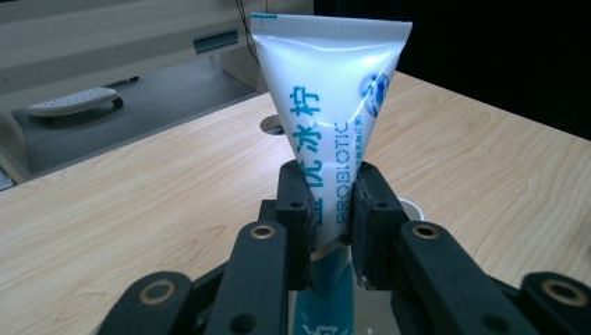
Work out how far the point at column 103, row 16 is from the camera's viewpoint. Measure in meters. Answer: It's 1.065 m away.
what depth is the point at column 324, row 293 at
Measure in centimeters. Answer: I'd say 8.8 cm.
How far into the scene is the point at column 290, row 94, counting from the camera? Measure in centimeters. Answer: Maybe 7.8 cm.
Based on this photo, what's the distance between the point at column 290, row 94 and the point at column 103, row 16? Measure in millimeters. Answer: Roughly 1307 mm.
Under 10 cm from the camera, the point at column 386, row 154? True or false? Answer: false
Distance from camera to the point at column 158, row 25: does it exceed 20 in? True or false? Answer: true
